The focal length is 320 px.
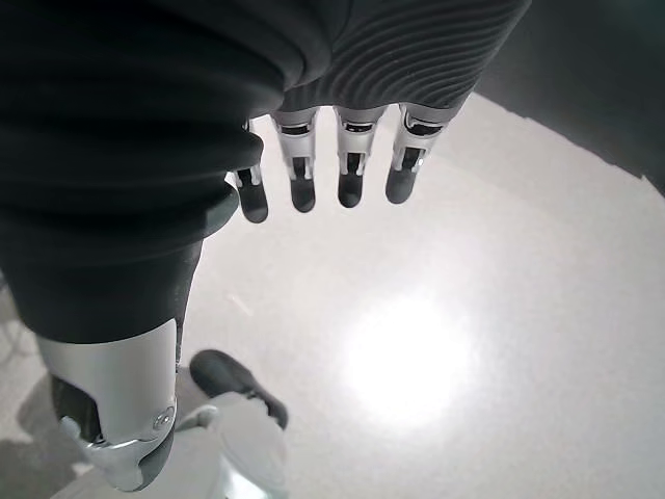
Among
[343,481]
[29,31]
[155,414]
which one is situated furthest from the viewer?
[343,481]

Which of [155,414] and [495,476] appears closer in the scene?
[155,414]

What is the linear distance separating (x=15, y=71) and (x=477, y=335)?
696 mm

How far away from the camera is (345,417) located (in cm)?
57.2

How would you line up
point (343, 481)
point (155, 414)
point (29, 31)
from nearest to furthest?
point (29, 31) < point (155, 414) < point (343, 481)

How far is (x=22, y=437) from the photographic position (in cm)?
52.5

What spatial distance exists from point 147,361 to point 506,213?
2.410 ft

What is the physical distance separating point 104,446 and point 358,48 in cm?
11.4

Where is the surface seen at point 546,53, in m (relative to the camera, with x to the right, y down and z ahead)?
(0.493, -0.448, 0.723)

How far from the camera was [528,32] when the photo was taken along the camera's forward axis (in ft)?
2.388

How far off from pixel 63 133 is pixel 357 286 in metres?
0.581

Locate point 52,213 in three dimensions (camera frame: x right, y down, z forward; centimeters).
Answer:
(-4.5, -0.6, 5.2)

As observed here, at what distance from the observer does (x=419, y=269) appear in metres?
0.632

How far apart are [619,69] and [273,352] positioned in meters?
1.002

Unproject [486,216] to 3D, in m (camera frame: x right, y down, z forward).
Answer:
(0.329, -0.071, 0.666)

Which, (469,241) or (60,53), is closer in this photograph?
(60,53)

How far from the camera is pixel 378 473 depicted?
1.845 feet

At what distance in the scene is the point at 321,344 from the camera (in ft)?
1.933

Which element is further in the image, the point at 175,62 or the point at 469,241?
the point at 469,241

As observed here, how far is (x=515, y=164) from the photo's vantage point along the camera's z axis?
2.247ft

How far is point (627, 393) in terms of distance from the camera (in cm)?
64.8

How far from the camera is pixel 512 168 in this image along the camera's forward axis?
2.242 ft

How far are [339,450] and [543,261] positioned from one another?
21.75 inches
